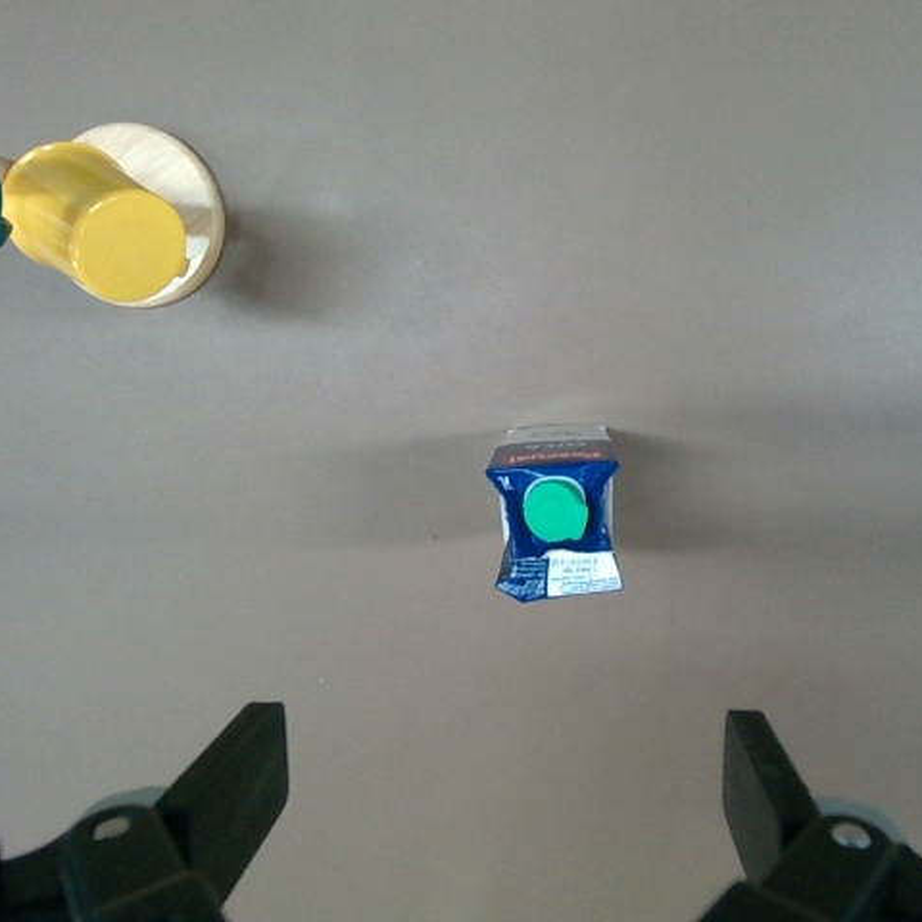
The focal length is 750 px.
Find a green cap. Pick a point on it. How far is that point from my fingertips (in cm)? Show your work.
Where the fingertips would meet: pixel (506, 750), depth ≈ 16.4 cm
Green cap: pixel (554, 508), depth ≈ 38.4 cm
Ahead = object depth − fingertip depth = 38.4 − 16.4 = 22.0 cm
Right of the fingertips ≈ 1.1 cm
Down from the fingertips ≈ -4.2 cm
Distance = √(ahead² + right² + down²) = √(22.0² + 1.1² + (-4.2)²) = 22.4 cm
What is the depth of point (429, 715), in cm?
62.1
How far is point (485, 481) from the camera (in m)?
0.59
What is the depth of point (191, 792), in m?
0.11
